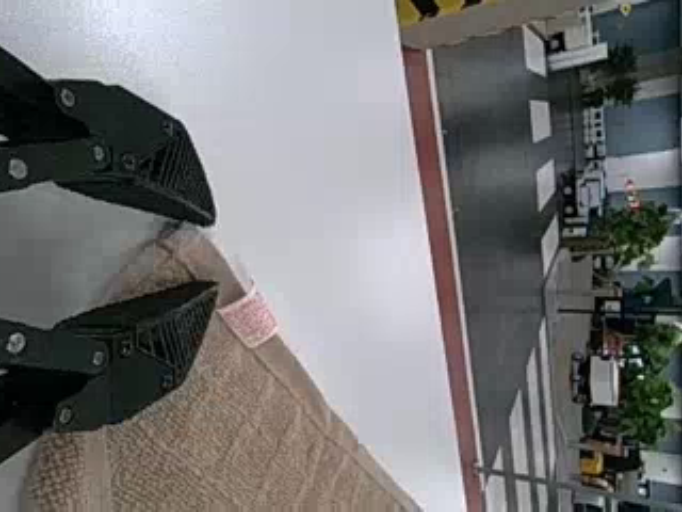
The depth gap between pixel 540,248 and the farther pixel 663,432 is two hundred fifty-seven centimetres.
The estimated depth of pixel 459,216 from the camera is three hundred twenty centimetres.
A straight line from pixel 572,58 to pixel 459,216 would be six hundred twenty-five centimetres long.
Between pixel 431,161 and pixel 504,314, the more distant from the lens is pixel 504,314.
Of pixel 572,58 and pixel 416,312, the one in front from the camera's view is pixel 416,312.
